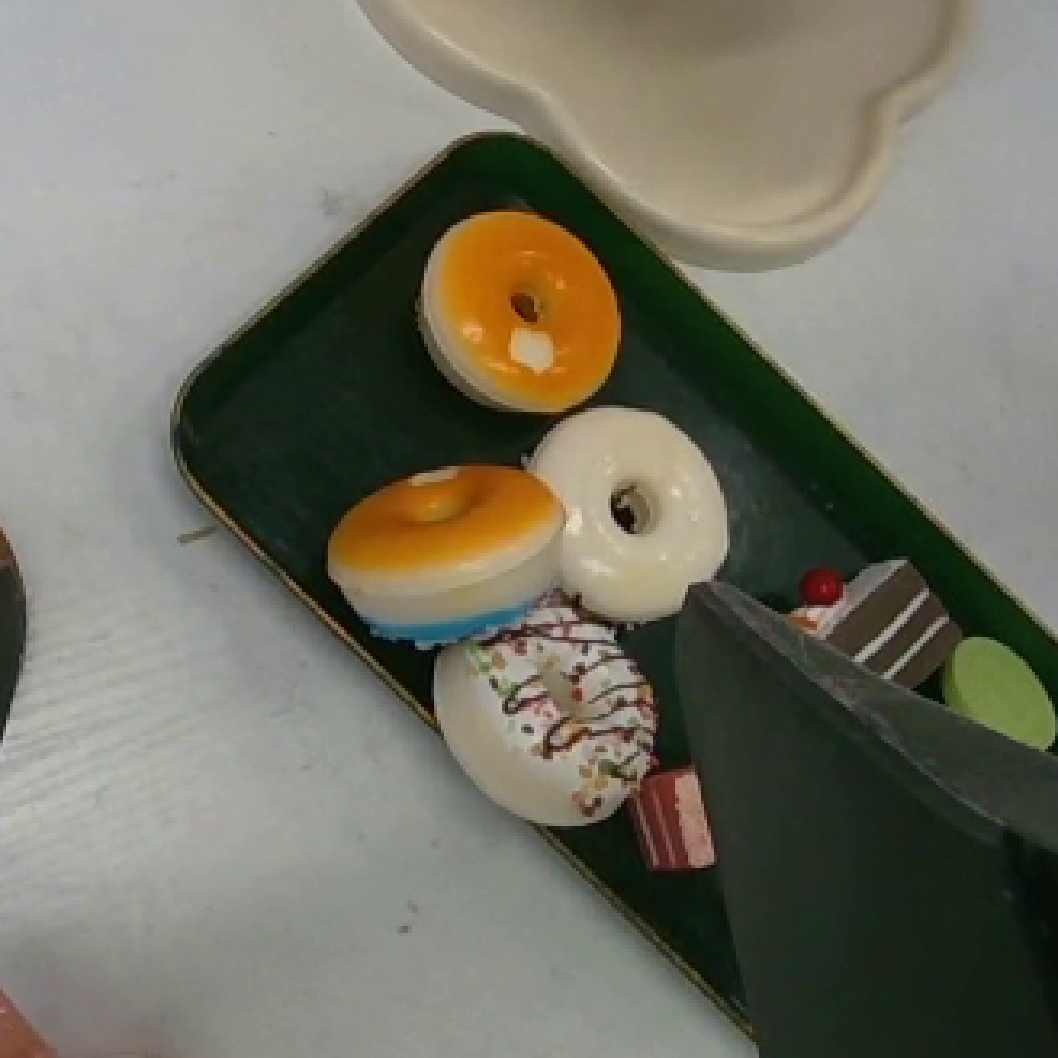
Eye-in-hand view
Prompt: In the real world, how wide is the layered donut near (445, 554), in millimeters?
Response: approx. 63 mm

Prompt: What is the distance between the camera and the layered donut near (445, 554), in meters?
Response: approx. 0.344 m

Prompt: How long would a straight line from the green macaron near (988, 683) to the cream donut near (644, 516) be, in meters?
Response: approx. 0.141 m

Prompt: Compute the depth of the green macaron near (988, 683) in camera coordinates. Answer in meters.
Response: approx. 0.432 m

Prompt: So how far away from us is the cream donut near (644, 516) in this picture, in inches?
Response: approx. 15.9 in

